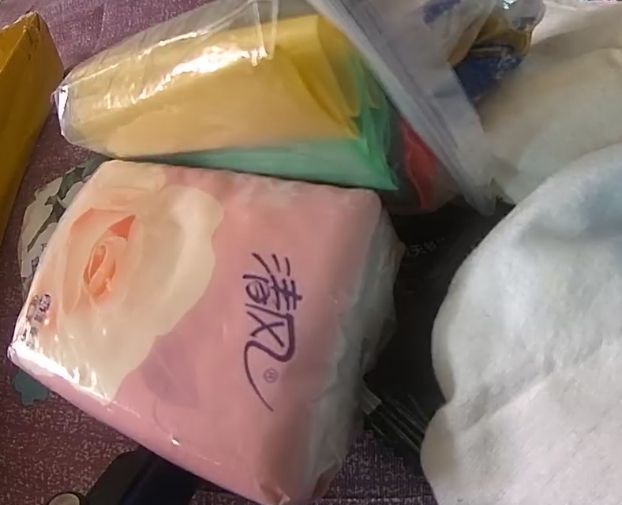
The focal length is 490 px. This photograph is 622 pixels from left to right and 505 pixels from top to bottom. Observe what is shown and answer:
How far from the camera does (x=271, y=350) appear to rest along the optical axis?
0.229 ft

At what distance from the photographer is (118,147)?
0.315 ft

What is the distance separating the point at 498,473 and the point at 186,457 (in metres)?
0.047

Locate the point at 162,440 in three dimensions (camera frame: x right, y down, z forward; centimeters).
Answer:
(-2.4, 2.8, 6.8)

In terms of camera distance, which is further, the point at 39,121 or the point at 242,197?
the point at 39,121

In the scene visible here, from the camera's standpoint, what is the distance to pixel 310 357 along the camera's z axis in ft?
0.229

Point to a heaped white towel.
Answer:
[598, 405]

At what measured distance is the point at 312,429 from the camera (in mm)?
67

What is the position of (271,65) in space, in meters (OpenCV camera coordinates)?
(-0.006, -0.026, 0.064)

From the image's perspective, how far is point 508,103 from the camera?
0.287ft

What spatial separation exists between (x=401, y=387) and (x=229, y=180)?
0.168 feet

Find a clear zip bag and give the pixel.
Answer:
[425, 28]

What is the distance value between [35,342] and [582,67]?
12.4 centimetres

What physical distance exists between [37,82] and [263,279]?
20.8 centimetres

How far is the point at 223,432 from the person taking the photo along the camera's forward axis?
6.6 centimetres

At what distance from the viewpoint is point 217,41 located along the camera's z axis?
0.069 metres

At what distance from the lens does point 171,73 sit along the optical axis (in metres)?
0.076

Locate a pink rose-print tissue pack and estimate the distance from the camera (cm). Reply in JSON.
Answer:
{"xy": [205, 327], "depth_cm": 7.3}

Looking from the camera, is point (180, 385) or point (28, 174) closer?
point (180, 385)
